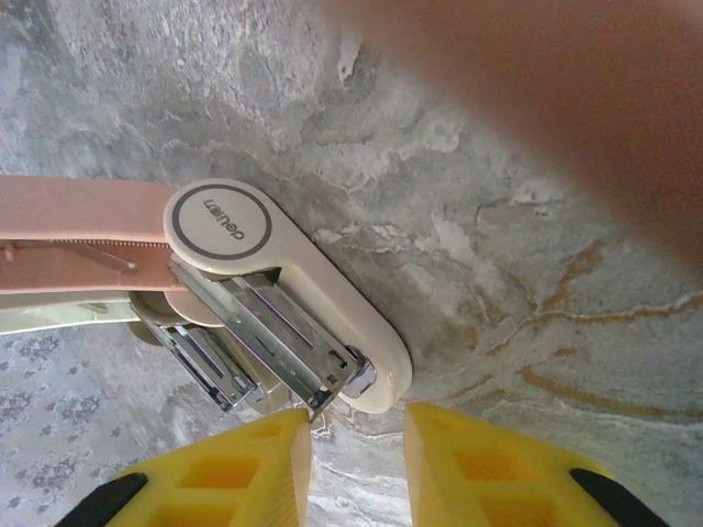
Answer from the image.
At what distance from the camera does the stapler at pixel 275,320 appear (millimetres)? That's 95 millimetres.
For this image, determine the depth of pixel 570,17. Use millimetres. Approximately 48 millimetres.
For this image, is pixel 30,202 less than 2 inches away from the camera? No
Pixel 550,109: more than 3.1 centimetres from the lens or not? Yes
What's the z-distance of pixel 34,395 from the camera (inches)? The camera is 24.0 inches from pixel 34,395.
